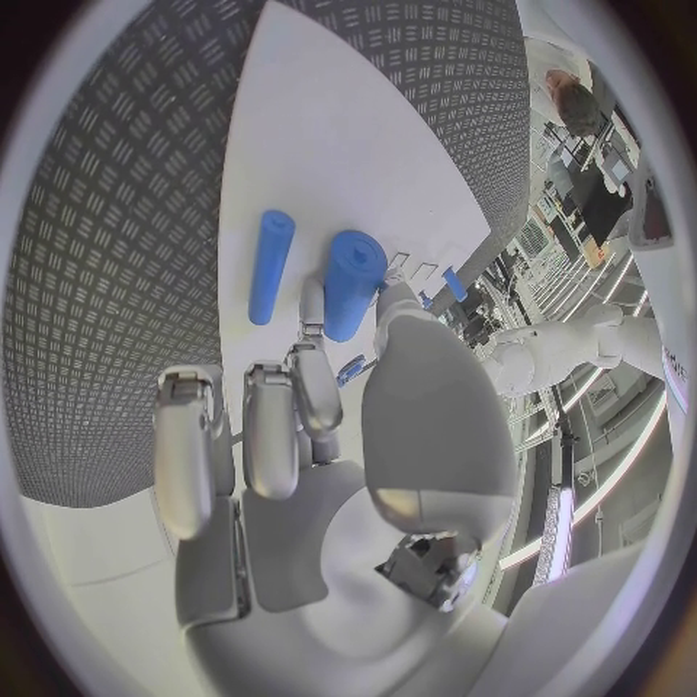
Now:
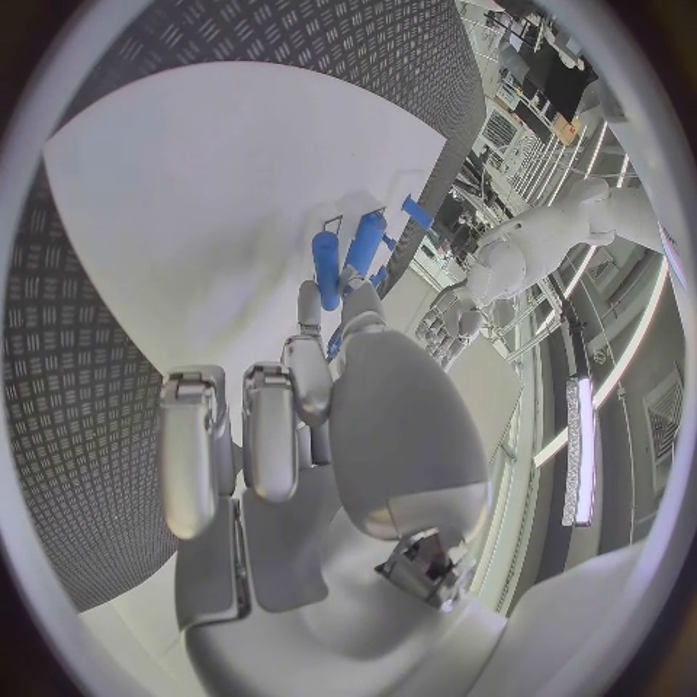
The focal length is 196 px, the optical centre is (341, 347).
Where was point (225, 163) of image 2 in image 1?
[359, 156]
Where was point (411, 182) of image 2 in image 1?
[455, 255]
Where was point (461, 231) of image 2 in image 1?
[476, 321]
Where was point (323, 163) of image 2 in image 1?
[411, 203]
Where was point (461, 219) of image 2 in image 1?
[478, 310]
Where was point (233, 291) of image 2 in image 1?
[309, 264]
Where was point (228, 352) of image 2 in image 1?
[274, 320]
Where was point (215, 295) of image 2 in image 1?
[296, 257]
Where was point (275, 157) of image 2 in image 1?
[387, 177]
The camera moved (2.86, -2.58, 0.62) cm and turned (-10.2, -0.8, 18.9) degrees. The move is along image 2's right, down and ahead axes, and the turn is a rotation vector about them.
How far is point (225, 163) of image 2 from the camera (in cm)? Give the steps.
In image 1: (359, 156)
Lens distortion: too large to triangulate
Depth ~ 5.6 cm
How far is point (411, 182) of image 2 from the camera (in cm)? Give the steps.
In image 1: (455, 255)
Lens distortion: too large to triangulate
Depth ~ 20.6 cm
